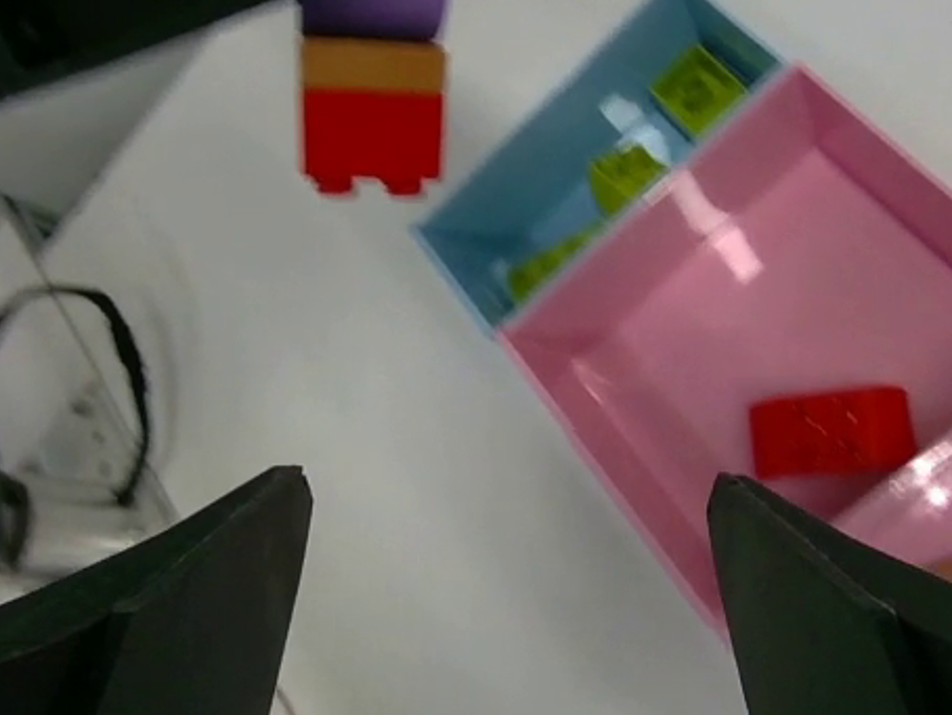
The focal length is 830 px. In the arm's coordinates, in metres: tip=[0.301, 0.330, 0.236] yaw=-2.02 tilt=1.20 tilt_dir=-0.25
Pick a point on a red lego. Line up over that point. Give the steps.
Red lego: at (854, 430)
Spot straight below the gripper: (759, 568)
Error right in the picture ≈ 0.048 m
Error up in the picture ≈ 0.048 m
Picture right, in the arm's axes = (cos(yaw), sin(yaw)) = (cos(-2.02), sin(-2.02)) = (-0.434, -0.901)
Picture up, in the arm's axes = (-sin(yaw), cos(yaw)) = (0.901, -0.434)
Move = error right · picture right + error up · picture up = 0.048 · (-0.434, -0.901) + 0.048 · (0.901, -0.434) = (0.022, -0.064) m
Target = tip + move = (0.301, 0.330) + (0.022, -0.064) = (0.323, 0.266) m
Length of the move = √(0.022² + (-0.064)²) = 0.068 m
Lined up before the move (within 0.02 m)? 0.068 ≥ 0.02, so no
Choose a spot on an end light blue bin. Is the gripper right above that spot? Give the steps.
End light blue bin: at (529, 200)
Spot straight below the gripper: (759, 568)
Error right in the picture ≈ -0.092 m
Error up in the picture ≈ 0.183 m
Picture right, in the arm's axes = (cos(yaw), sin(yaw)) = (cos(-2.02), sin(-2.02)) = (-0.434, -0.901)
Picture up, in the arm's axes = (-sin(yaw), cos(yaw)) = (0.901, -0.434)
Move = error right · picture right + error up · picture up = -0.092 · (-0.434, -0.901) + 0.183 · (0.901, -0.434) = (0.205, 0.003) m
Target = tip + move = (0.301, 0.330) + (0.205, 0.003) = (0.506, 0.333) m
Length of the move = √(0.205² + 0.003²) = 0.205 m
Lined up (within 0.02 m)? 0.205 ≥ 0.02, so no
